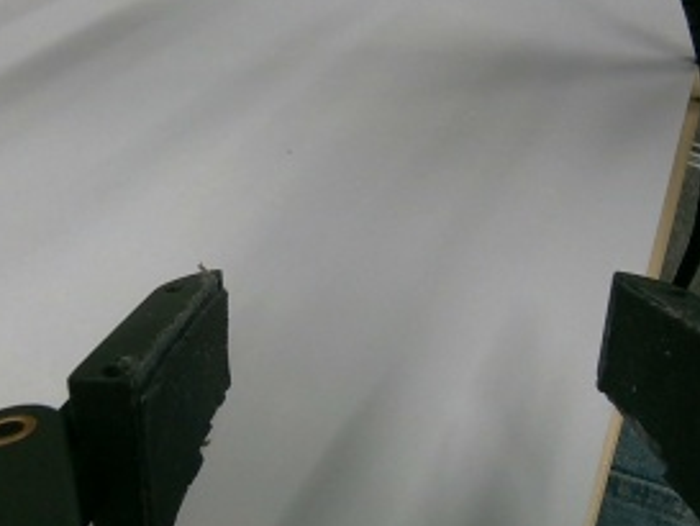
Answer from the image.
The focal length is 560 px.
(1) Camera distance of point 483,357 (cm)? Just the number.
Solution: 15.1
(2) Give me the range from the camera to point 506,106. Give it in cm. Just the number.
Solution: 22.6
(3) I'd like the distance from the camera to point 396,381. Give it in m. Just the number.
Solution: 0.147
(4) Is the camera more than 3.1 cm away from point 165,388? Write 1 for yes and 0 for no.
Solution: 1
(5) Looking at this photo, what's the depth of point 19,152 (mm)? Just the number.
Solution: 209
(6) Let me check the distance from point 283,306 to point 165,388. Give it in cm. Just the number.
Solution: 9.2
